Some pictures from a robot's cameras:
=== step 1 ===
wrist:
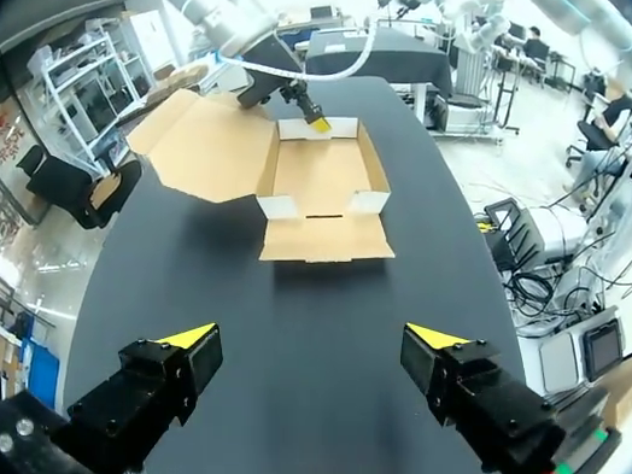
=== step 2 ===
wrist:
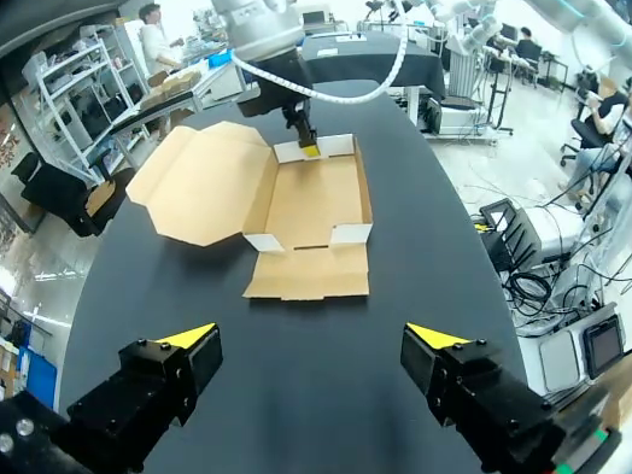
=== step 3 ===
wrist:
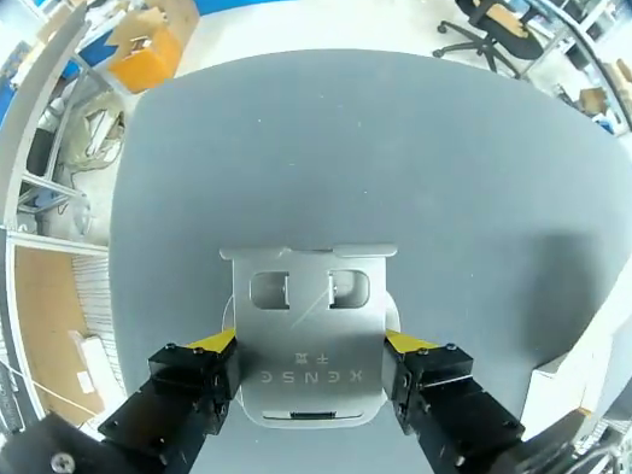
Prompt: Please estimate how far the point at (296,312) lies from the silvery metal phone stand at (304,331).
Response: 0.3 inches

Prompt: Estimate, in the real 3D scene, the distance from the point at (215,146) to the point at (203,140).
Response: 0.7 inches

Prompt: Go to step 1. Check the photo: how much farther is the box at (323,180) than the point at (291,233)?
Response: 2.9 inches

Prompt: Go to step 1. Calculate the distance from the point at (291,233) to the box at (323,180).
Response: 4.5 inches

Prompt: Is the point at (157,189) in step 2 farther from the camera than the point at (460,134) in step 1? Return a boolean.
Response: false

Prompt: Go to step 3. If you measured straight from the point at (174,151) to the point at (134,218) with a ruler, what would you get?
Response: 3.4 inches

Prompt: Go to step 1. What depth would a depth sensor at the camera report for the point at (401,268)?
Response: 11.5 inches

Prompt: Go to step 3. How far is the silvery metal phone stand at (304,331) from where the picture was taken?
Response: 3.8 inches

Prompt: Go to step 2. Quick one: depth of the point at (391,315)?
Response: 10.0 inches

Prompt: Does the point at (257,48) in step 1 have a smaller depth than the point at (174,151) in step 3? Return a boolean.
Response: false

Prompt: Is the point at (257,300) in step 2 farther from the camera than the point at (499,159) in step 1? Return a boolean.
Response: false

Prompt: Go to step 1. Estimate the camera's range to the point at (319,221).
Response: 11.9 inches

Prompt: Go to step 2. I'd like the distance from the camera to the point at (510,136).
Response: 65.7 inches

